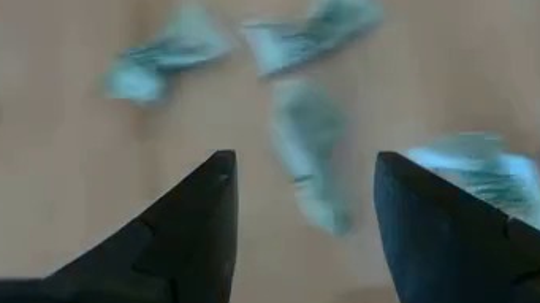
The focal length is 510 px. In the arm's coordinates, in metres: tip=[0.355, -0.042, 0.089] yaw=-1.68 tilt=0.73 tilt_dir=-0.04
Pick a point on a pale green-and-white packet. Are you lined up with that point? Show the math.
Pale green-and-white packet: at (308, 121)
Where the gripper would land if lowered vertically: (304, 221)
Gap right in the picture ≈ 0.002 m
Gap up in the picture ≈ 0.035 m
Picture right, in the arm's axes = (cos(yaw), sin(yaw)) = (cos(-1.68), sin(-1.68)) = (-0.109, -0.994)
Picture up, in the arm's axes = (-sin(yaw), cos(yaw)) = (0.994, -0.109)
Move = gap right × picture right + gap up × picture up = 0.002 × (-0.109, -0.994) + 0.035 × (0.994, -0.109) = (0.035, -0.006) m
Target = tip + move = (0.355, -0.042) + (0.035, -0.006) = (0.390, -0.048) m
Length of the move = √(0.035² + (-0.006)²) = 0.036 m
Lined up (within 0.02 m)? 0.036 ≥ 0.02, so no
